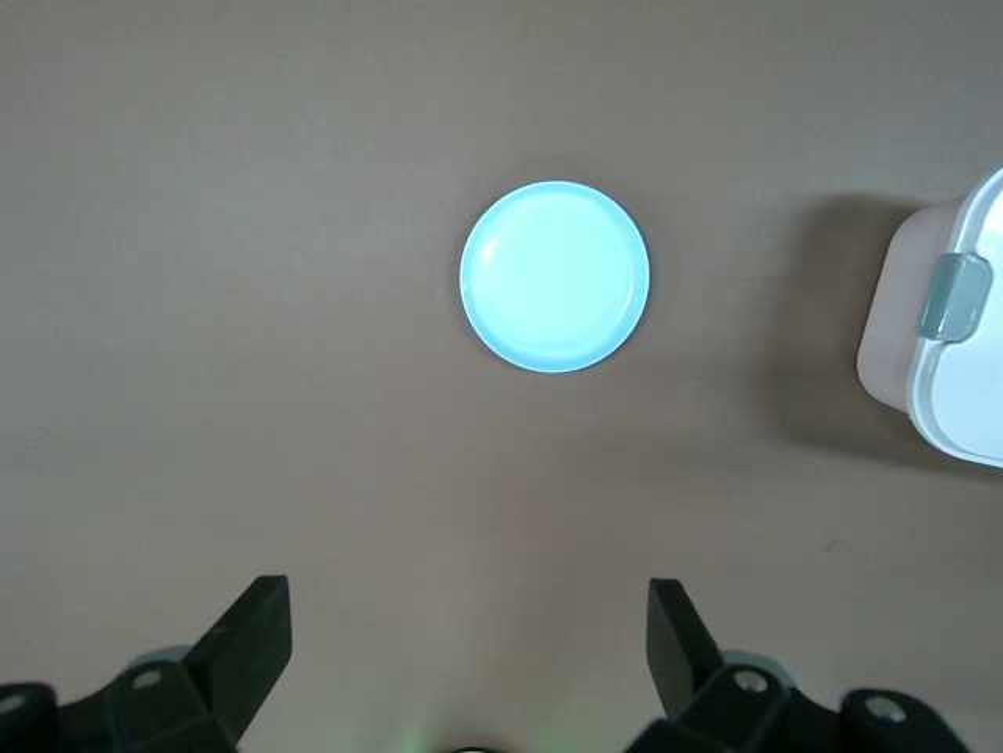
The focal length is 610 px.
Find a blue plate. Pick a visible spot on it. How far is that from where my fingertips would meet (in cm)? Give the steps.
Where the fingertips would meet: at (468, 613), depth ≈ 16.4 cm
Blue plate: at (555, 273), depth ≈ 60.9 cm
Forward = object depth - fingertip depth = 60.9 - 16.4 = 44.5 cm
Right of the fingertips ≈ 5.9 cm
Down from the fingertips ≈ -17.2 cm
Total distance = √(forward² + right² + down²) = √(44.5² + 5.9² + (-17.2)²) = 48.1 cm
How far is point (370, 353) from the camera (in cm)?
63.6
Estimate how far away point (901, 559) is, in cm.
65.0
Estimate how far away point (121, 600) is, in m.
0.696
